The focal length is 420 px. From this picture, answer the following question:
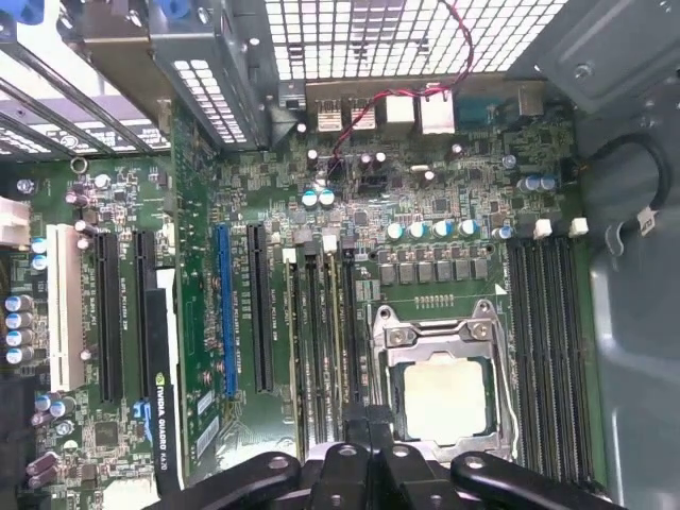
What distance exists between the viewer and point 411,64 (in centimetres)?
19.3

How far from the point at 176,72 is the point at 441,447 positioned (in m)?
0.215

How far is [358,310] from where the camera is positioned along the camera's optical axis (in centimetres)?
23.3

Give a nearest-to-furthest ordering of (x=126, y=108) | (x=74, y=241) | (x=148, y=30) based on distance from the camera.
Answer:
(x=148, y=30) → (x=126, y=108) → (x=74, y=241)

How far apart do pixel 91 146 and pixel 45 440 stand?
0.159 meters

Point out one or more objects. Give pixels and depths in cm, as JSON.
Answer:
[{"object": "end clips", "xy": [289, 256], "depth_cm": 21.3}, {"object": "processor socket", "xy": [441, 394], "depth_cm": 22.5}]

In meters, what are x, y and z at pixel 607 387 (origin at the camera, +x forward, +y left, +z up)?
(0.232, -0.150, -0.070)

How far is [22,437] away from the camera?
0.211 meters

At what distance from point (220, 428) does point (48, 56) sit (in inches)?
6.62

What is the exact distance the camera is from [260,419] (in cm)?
22.8

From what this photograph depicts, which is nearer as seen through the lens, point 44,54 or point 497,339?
point 44,54

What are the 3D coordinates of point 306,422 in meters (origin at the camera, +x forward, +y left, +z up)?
(0.228, 0.017, -0.087)

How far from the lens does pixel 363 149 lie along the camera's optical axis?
0.238 metres

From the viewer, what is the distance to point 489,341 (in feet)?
0.750

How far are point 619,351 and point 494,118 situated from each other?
145mm

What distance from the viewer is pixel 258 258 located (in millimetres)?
227

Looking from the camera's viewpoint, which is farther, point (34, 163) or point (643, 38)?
point (34, 163)

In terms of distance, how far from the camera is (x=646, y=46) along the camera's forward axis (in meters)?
0.149
